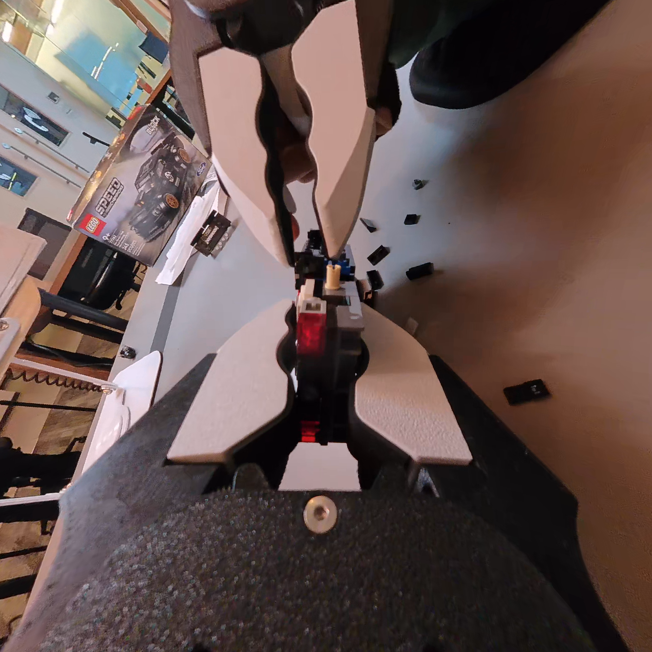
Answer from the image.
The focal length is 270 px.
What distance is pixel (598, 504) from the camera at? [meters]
About 0.109 metres.
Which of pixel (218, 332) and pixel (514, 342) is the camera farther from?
Pixel (218, 332).
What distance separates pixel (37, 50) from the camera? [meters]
About 4.001 metres.
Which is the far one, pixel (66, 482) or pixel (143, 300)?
Pixel (66, 482).
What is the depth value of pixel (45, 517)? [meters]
About 1.677 metres.
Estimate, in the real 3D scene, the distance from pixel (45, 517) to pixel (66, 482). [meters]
About 0.199 metres.
